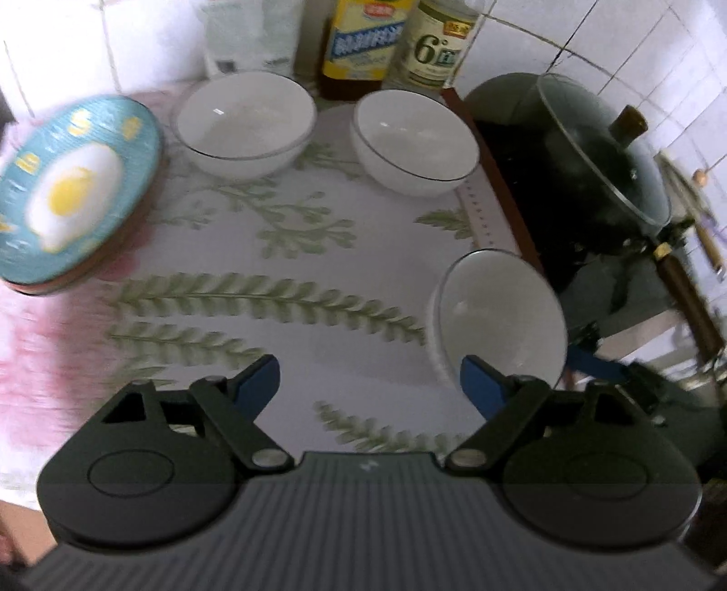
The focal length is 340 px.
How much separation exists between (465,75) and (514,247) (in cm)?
26.7

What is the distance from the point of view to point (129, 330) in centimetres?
20.4

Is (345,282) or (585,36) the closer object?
(345,282)

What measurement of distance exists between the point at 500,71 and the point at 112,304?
1.775ft

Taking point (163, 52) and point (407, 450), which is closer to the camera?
point (407, 450)

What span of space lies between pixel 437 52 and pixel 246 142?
22.1 centimetres

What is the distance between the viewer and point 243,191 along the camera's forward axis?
27.0cm

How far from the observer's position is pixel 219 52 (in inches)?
10.06

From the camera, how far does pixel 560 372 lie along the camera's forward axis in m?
0.215

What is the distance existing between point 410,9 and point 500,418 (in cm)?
37.4

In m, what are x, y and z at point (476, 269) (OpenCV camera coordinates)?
(0.081, -0.009, 0.243)

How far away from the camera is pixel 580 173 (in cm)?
28.4

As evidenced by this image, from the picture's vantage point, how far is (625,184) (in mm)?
272

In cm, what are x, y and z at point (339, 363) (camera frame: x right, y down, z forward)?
(-2.0, 5.9, 24.1)

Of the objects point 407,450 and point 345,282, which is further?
point 345,282

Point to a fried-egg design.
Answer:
(76, 190)

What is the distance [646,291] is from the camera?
51.1 centimetres

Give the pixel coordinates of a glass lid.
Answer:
[604,157]

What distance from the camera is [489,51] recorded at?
1.185 ft
